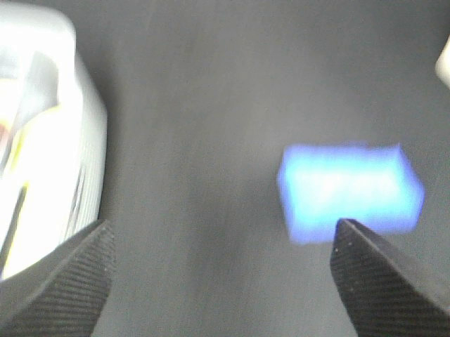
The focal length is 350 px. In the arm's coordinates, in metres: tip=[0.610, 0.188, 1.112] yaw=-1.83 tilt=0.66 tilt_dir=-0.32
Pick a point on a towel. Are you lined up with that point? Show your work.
Towel: at (351, 192)
Spot straight below the gripper: (202, 254)
Gap right in the image ≈ 0.215 m
Gap up in the image ≈ 0.091 m
Image right, in the arm's axes = (cos(yaw), sin(yaw)) = (cos(-1.83), sin(-1.83)) = (-0.256, -0.967)
Image up, in the arm's axes = (-sin(yaw), cos(yaw)) = (0.967, -0.256)
Move = gap right × image right + gap up × image up = 0.215 × (-0.256, -0.967) + 0.091 × (0.967, -0.256) = (0.033, -0.231) m
Goal = tip + move = (0.610, 0.188) + (0.033, -0.231) = (0.643, -0.043) m
Length of the move = √(0.033² + (-0.231)²) = 0.233 m
Lined up (within 0.02 m)? 0.233 ≥ 0.02, so no
